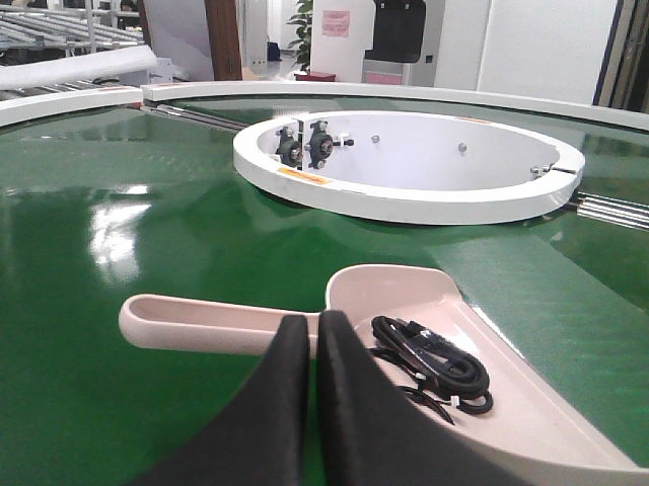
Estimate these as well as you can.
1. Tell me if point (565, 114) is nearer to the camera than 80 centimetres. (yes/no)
no
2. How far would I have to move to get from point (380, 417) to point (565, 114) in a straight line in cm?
160.2 centimetres
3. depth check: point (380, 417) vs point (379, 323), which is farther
point (379, 323)
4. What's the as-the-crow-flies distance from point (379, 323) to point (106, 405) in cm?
19.8 centimetres
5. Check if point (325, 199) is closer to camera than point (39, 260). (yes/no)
no
